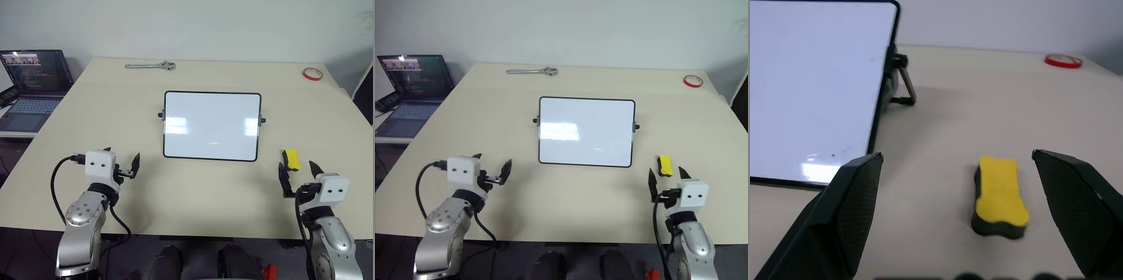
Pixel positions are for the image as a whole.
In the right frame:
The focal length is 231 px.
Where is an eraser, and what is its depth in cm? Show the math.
Pixel: (1001, 197)
Edge pixels: (975, 196), (1022, 199)
Size in the image = sqrt((1022 - 975)^2 + (199 - 196)^2) = 47 px
Physical size ≈ 3.4 cm
Distance from the camera = focal length * physical size / size in the image = 231 * 3.4 / 47 = 16.7 cm
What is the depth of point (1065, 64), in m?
0.532
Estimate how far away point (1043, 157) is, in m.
0.096
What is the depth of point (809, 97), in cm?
21.2
